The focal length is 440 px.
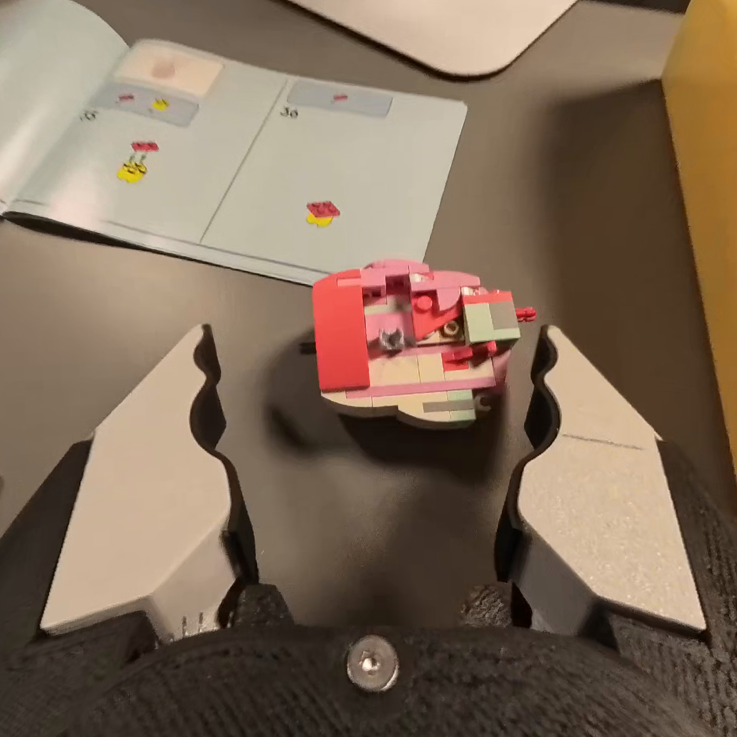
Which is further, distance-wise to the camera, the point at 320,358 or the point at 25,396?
the point at 25,396

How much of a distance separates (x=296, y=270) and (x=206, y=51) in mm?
167

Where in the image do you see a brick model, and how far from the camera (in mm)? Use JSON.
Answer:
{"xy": [411, 344], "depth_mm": 144}

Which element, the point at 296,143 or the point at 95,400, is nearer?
the point at 95,400

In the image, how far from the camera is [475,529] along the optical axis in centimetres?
14.4

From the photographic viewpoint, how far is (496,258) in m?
0.185

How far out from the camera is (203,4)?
26.8cm

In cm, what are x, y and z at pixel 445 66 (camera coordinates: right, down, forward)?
(4.1, -16.1, 23.0)

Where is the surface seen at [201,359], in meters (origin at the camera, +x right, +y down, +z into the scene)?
(-0.044, -0.002, 0.116)

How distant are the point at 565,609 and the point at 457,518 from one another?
82 millimetres

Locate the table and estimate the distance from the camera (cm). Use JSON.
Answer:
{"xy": [26, 403], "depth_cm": 16.9}

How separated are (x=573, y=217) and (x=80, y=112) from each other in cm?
25.1

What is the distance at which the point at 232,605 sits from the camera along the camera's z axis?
94 mm

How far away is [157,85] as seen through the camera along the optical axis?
22.9 centimetres

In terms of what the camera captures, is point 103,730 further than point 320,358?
No

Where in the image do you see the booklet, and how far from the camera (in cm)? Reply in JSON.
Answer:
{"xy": [251, 155], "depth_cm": 21.4}

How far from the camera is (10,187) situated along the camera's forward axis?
0.682ft

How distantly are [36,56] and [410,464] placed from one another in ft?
0.903

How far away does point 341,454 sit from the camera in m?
0.156

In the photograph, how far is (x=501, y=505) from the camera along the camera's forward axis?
0.146 m
